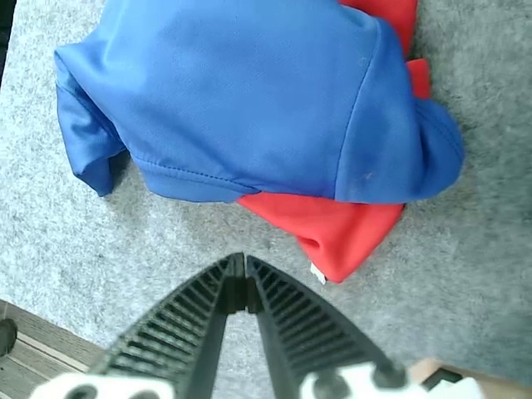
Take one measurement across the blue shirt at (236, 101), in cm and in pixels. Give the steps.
Real span ≈ 25.8 cm
Endpoints: (58, 101), (432, 101)
Apparent span = 432 - 58 = 374 px
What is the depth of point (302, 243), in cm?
25.8
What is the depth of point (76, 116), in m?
0.28
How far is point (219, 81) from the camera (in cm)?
20.6
